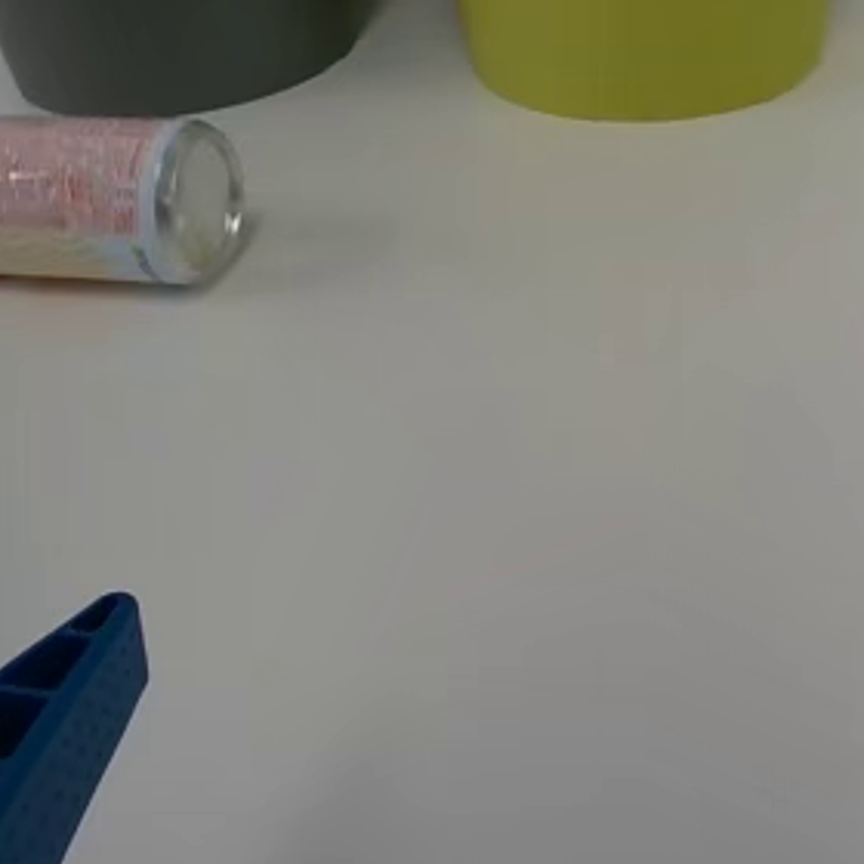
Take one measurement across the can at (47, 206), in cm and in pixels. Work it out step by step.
True size ≈ 4.9 cm
Edge pixels: (44, 277), (51, 122)
Size in pixels = √((51 - 44)² + (277 - 122)²) = 155 px
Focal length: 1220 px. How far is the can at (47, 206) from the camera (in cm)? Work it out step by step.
Depth = focal length · true size / size in pixels = 1220 · 4.9 / 155 = 38.6 cm
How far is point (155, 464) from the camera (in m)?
0.32
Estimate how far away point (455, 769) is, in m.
0.23
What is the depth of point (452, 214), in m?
0.43
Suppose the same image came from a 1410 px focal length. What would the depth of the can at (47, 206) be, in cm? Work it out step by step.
Depth = focal length · true size / size in pixels = 1410 · 4.9 / 155 = 44.6 cm
